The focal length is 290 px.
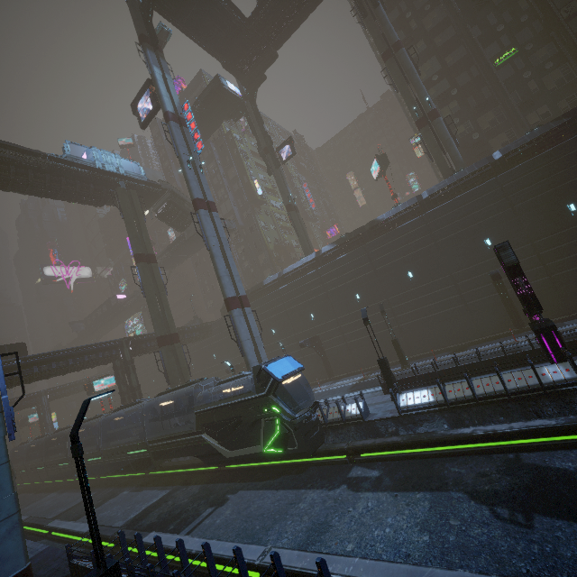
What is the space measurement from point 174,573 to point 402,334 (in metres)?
25.8

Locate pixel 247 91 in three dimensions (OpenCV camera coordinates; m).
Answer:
(-5.84, -28.06, 41.09)

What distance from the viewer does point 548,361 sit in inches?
510

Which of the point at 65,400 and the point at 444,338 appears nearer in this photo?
the point at 444,338

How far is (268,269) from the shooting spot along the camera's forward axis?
51250 mm

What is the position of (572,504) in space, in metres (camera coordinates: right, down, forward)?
(7.33, 5.56, 7.43)

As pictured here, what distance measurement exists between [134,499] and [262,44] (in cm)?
4815

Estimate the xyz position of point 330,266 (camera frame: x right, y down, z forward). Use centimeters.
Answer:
(465, -245, 3200)

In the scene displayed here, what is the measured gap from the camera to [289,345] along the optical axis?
35.6 meters

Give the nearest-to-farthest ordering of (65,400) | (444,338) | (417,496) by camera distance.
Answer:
(417,496), (444,338), (65,400)

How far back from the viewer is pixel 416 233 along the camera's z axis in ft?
88.4

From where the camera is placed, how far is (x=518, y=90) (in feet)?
98.2

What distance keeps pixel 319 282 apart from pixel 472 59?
31.2m

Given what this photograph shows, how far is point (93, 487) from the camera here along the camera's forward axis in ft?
90.7

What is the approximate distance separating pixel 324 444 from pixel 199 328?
30.0m

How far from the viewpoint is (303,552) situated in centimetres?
818

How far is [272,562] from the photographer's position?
19.7 feet

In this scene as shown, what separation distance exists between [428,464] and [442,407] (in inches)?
114

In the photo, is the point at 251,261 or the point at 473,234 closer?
the point at 473,234

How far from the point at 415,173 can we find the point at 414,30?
157ft

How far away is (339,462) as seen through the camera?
14.1 metres

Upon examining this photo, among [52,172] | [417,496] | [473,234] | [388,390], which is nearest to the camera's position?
[417,496]

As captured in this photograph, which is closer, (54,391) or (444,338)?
(444,338)
